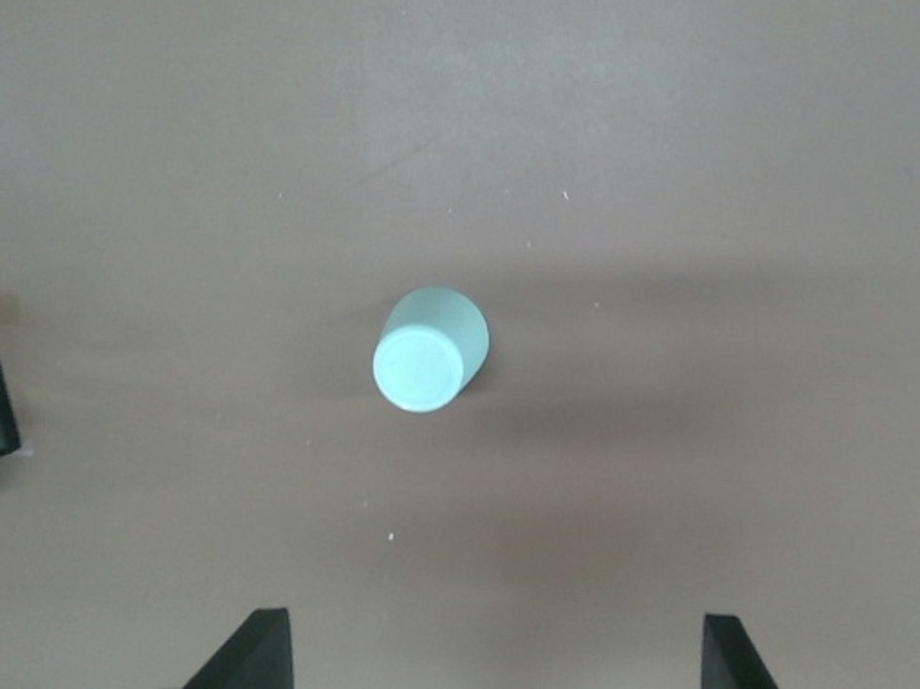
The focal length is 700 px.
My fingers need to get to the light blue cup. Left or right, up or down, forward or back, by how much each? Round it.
2 inches to the left, 2 inches up, 11 inches forward.

